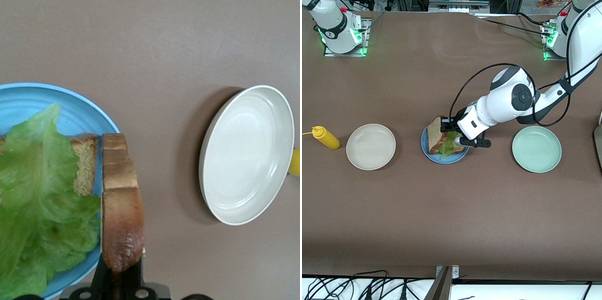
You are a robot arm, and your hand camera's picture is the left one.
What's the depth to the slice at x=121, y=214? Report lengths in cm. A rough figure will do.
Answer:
14 cm, roughly.
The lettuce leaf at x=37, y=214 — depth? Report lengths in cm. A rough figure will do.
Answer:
Looks like 26 cm.
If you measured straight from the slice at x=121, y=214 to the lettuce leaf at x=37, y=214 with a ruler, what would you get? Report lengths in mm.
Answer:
approx 147 mm
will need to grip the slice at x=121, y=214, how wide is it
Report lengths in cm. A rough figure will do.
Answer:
I'd say 2 cm.
